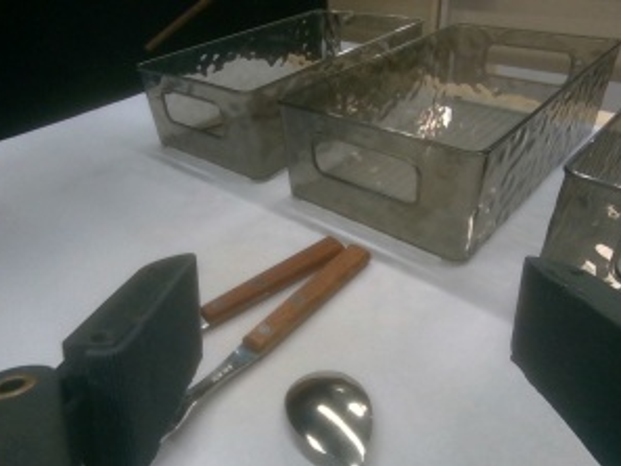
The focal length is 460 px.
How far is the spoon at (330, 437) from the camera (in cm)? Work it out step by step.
Actual size: about 3.0 cm
Edge pixels: (300, 440), (369, 435)
Apparent size = sqrt((369 - 300)^2 + (440 - 435)^2) = 69 px
Distance from the camera = focal length * actual size / apparent size = 460 * 3.0 / 69 = 20.0 cm
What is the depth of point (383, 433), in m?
0.199
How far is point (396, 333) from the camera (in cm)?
24.3
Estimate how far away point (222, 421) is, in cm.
20.8
